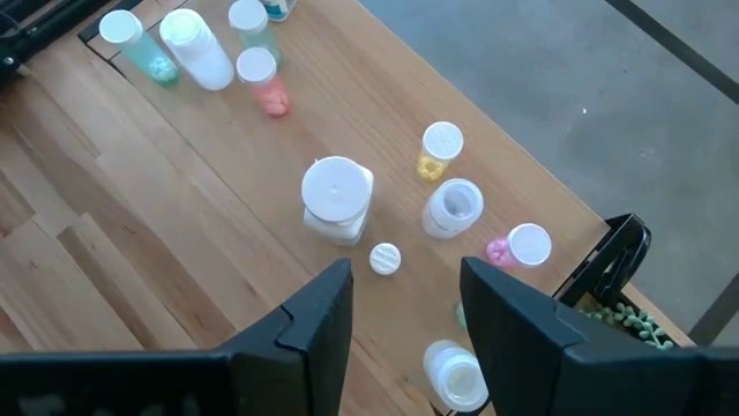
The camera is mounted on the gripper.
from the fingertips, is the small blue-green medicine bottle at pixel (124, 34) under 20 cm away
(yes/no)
no
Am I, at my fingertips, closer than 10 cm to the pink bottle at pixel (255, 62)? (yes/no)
no
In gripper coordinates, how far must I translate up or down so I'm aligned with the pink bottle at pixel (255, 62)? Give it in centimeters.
up by 5.9
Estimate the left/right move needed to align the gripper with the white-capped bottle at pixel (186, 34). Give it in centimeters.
left by 14.6
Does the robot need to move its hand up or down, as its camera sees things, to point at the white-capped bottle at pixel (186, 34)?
up
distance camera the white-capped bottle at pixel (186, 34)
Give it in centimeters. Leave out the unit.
26.1
